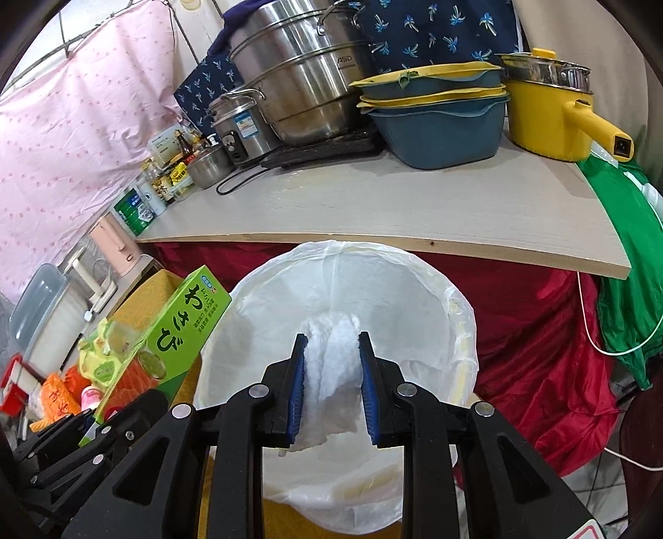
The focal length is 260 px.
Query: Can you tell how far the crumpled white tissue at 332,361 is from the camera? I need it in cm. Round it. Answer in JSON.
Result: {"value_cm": 11}
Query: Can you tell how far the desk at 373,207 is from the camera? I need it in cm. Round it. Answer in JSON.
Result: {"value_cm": 30}
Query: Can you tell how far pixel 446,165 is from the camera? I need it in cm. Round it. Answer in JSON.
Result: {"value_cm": 31}
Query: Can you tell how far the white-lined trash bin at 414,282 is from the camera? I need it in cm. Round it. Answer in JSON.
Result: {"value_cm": 23}
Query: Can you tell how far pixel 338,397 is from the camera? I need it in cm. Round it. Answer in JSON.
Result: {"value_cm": 10}
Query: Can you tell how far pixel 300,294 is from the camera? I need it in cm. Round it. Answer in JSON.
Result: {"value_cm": 31}
